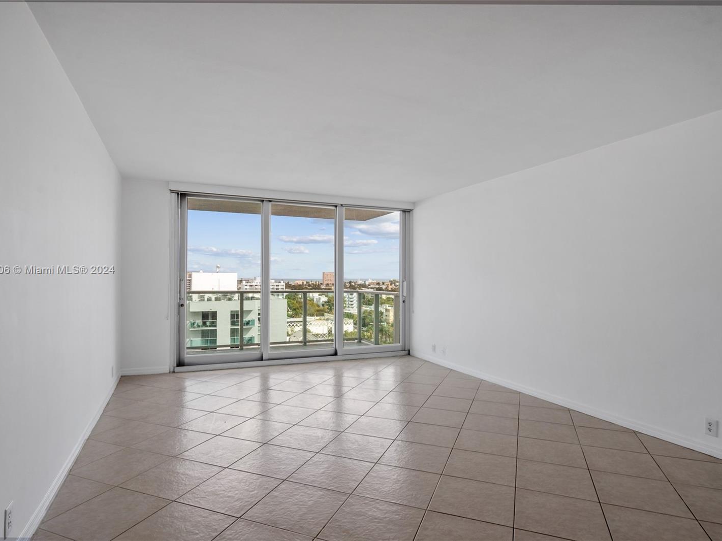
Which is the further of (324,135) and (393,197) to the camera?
(393,197)

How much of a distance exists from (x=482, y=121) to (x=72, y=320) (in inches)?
127

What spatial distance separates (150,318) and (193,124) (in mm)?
2957

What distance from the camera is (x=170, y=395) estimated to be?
14.5 feet

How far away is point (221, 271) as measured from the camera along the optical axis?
5.84m

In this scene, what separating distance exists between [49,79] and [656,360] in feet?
14.9

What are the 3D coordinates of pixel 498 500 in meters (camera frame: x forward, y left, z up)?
(2.41, -0.78, -1.30)

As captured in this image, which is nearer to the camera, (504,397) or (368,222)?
(504,397)

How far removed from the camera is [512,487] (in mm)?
2557

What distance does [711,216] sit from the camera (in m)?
3.08

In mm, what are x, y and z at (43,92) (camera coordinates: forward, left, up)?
(2165, 1627, 913)

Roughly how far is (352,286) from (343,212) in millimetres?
1159

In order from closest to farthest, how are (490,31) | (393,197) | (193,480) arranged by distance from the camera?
(490,31)
(193,480)
(393,197)

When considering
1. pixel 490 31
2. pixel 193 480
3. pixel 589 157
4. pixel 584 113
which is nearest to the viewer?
pixel 490 31

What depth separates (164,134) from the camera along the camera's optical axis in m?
3.62

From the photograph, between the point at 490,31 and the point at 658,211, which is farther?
the point at 658,211

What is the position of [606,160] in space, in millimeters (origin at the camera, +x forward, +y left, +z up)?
(3804, -2194, 982)

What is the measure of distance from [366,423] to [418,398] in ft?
3.08

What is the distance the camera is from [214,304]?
19.1 ft

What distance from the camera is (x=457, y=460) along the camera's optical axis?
293 centimetres

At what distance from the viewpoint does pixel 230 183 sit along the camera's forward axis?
5501 millimetres

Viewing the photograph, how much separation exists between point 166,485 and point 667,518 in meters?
2.79

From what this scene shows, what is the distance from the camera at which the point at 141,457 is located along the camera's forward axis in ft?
9.60
